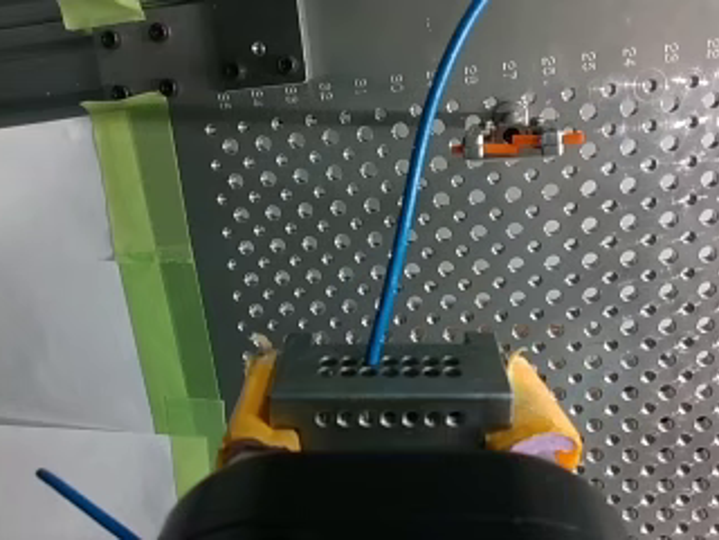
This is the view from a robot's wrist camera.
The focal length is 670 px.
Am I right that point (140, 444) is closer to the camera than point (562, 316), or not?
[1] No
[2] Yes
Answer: [1]
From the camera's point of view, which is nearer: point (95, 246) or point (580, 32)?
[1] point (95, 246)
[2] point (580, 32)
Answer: [2]
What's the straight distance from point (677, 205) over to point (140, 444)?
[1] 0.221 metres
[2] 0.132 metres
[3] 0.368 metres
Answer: [3]
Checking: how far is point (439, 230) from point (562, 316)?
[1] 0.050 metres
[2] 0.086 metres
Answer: [2]
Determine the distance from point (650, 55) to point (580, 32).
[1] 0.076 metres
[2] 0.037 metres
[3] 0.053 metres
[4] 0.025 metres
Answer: [2]
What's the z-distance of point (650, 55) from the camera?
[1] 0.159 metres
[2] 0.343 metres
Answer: [2]
